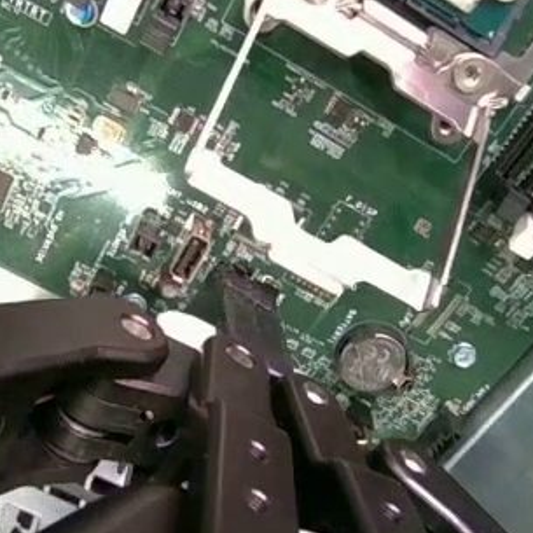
1. The round silver coin battery is how far from the camera (mm)?
approx. 206 mm
2. Could you estimate how far the thin silver cpu cover is from the camera (mm)?
approx. 140 mm
3. I'm about to grab the round silver coin battery. How wide is it (mm)?
approx. 21 mm
